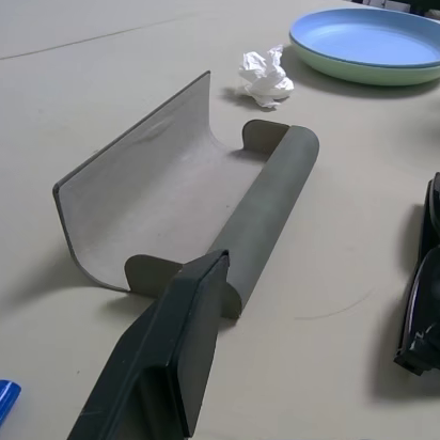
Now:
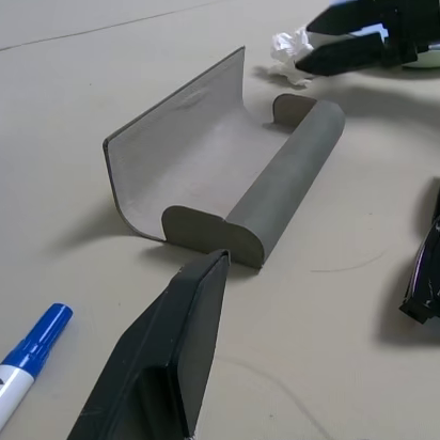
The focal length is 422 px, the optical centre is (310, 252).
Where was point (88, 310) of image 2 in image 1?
[38, 383]
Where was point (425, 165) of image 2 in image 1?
[404, 193]
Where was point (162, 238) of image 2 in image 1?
[126, 288]
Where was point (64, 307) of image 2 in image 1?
[10, 383]
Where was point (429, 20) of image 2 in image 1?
moved
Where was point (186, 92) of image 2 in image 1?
[147, 124]
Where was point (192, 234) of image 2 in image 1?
[160, 284]
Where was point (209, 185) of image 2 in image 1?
[177, 223]
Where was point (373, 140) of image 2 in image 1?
[349, 166]
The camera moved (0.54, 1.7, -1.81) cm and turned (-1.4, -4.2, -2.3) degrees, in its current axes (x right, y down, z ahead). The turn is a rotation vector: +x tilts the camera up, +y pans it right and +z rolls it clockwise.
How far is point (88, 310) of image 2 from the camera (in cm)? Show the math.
In image 1: (38, 383)
Lens distortion: small
With the camera's turn undone = (38, 383) rotated by (1.4, 4.2, 2.3) degrees = (77, 357)
Parallax in y = 357 − 310 = 47 px
Pixels from centre = 357 − 252 = 105 px
Depth = (focal length × move down − pixels from centre × move ahead) / parallax = (422 × 1.7 − 105 × (-1.81)) / 47 = (717.4 − (-190.05)) / 47 = 907.45 / 47 = 19.3 cm
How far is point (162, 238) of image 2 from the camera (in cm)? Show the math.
In image 1: (126, 288)
Lens distortion: small
With the camera's turn undone = (126, 288) rotated by (1.4, 4.2, 2.3) degrees = (161, 270)
Parallax in y = 270 − 238 = 32 px
Pixels from centre = 270 − 252 = 18 px
Depth = (focal length × move down − pixels from centre × move ahead) / parallax = (422 × 1.7 − 18 × (-1.81)) / 32 = (717.4 − (-32.58)) / 32 = 749.98 / 32 = 23.4 cm
